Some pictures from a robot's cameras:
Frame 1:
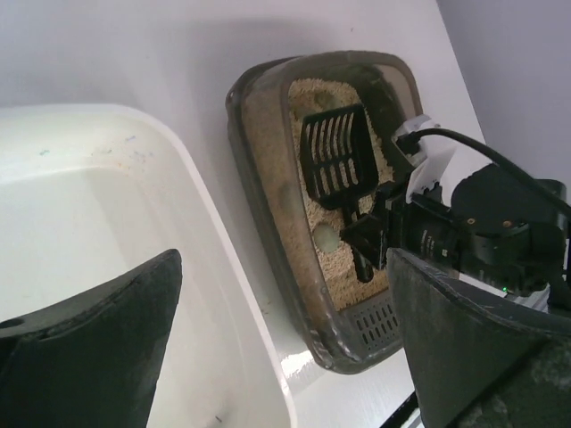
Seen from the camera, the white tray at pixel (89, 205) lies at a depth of 317 millimetres.
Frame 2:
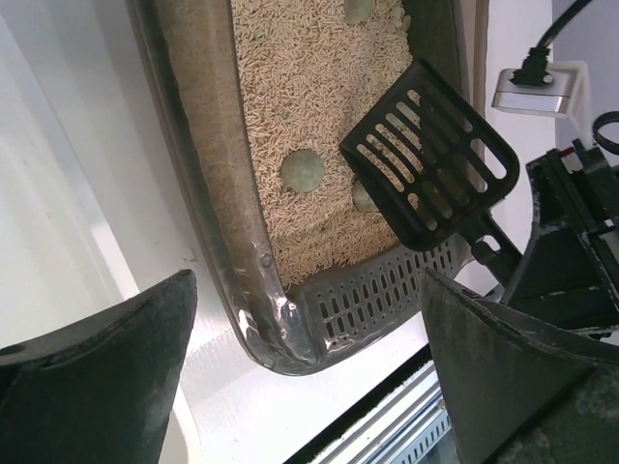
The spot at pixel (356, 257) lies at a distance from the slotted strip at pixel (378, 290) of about 75 millimetres.
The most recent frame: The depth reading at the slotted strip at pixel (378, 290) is 296 millimetres.
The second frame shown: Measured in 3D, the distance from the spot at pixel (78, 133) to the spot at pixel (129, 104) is 36 millimetres.
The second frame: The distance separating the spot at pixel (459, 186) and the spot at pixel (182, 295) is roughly 206 millimetres.
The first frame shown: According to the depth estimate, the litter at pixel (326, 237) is 420 millimetres from the camera.
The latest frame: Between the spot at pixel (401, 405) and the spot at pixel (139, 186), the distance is 383 millimetres.
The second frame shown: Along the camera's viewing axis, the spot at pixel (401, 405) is 449 millimetres out.
